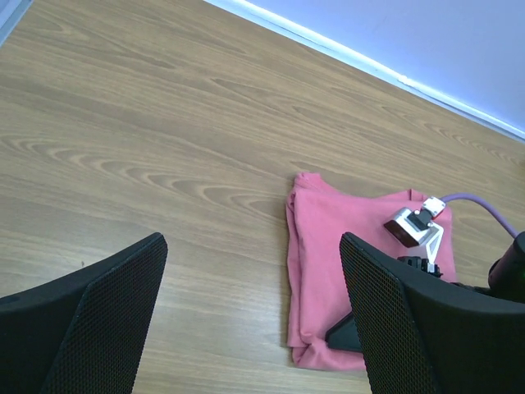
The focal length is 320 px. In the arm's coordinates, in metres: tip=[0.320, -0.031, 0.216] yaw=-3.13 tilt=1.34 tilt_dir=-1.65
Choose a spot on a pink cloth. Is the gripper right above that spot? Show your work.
Pink cloth: at (321, 213)
Spot straight below the gripper: (188, 298)
Offset right in the picture ≈ 0.145 m
Offset up in the picture ≈ 0.101 m
Picture right, in the arm's axes = (cos(yaw), sin(yaw)) = (cos(-3.13), sin(-3.13)) = (-1.000, -0.012)
Picture up, in the arm's axes = (-sin(yaw), cos(yaw)) = (0.012, -1.000)
Move = offset right · picture right + offset up · picture up = 0.145 · (-1.000, -0.012) + 0.101 · (0.012, -1.000) = (-0.144, -0.103) m
Target = tip + move = (0.320, -0.031) + (-0.144, -0.103) = (0.176, -0.134) m
Length of the move = √((-0.144)² + (-0.103)²) = 0.177 m
Lined up (within 0.02 m)? 0.177 ≥ 0.02, so no
